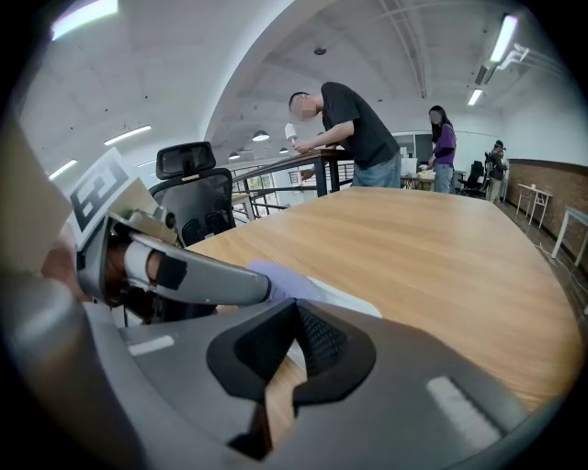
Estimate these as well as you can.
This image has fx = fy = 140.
<question>What's the distance to the black office chair at pixel (187, 197) from the camera position?
1) 63.2 cm
2) 32.3 cm
3) 16.5 cm</question>
<answer>1)</answer>
<question>Find the distance between the spot at (199, 218) and the camera.
1) 144.2 cm
2) 567.8 cm
3) 72.7 cm
4) 286.1 cm</question>
<answer>3)</answer>
<question>Between the spot at (323, 227) and the spot at (407, 251), what's closest to the camera?
1) the spot at (407, 251)
2) the spot at (323, 227)</question>
<answer>1)</answer>
<question>Which of the spot at (208, 247) and the spot at (205, 149) is the camera farther from?
1) the spot at (205, 149)
2) the spot at (208, 247)</question>
<answer>1)</answer>
<question>What's the depth of the spot at (361, 259) in this frame?
1) 20.9 cm
2) 12.5 cm</question>
<answer>1)</answer>
<question>The spot at (323, 227) and the black office chair at pixel (187, 197): distance?
1) 38.1 cm
2) 74.7 cm</question>
<answer>2)</answer>
<question>How far are the spot at (199, 218) and the spot at (210, 196) from each other?
1) 14.8 cm
2) 65.3 cm
3) 7.0 cm
4) 31.1 cm</question>
<answer>1)</answer>
